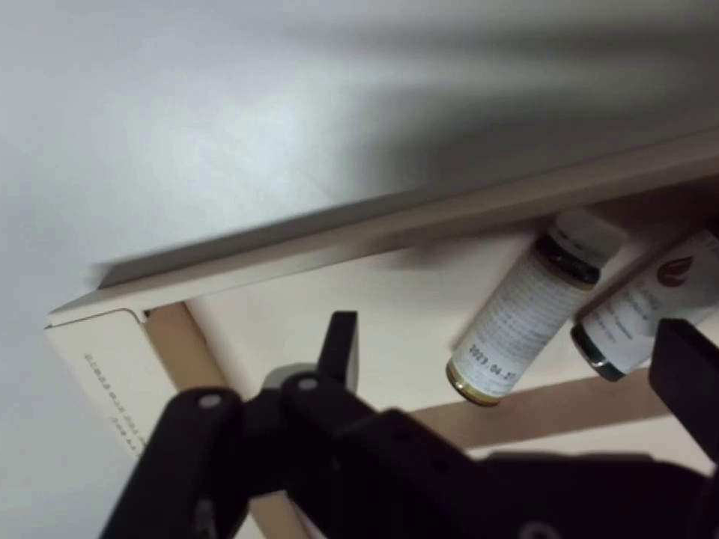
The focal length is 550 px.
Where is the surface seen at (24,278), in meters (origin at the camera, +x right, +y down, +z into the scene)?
(-0.129, 0.003, 0.225)

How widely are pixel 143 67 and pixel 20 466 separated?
20.4 centimetres

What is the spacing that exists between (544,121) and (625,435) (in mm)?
127

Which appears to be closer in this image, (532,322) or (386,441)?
(386,441)

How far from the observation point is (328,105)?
0.178m

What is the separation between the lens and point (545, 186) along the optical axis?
0.534 feet

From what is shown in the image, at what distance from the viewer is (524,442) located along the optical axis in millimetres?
198

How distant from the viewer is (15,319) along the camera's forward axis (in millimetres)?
234

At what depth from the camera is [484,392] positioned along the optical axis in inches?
7.50

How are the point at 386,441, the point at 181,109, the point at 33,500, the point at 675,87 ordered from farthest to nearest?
the point at 33,500
the point at 181,109
the point at 675,87
the point at 386,441

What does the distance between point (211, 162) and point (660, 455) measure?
0.678ft

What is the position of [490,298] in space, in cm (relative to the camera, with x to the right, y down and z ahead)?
(4.6, 1.0, 19.1)

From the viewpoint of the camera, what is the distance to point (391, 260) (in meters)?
0.196

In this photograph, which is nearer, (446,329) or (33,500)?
(446,329)

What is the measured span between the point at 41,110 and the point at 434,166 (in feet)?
0.432

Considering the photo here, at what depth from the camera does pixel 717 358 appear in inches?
4.90

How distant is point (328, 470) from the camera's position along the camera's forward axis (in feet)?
0.337

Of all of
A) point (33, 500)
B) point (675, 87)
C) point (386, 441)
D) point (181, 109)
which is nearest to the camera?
point (386, 441)

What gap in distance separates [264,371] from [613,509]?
6.44 inches

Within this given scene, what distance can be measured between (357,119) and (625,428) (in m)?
0.143

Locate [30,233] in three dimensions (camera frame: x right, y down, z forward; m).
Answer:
(-0.121, -0.013, 0.215)

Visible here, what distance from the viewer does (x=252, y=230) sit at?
0.202 m
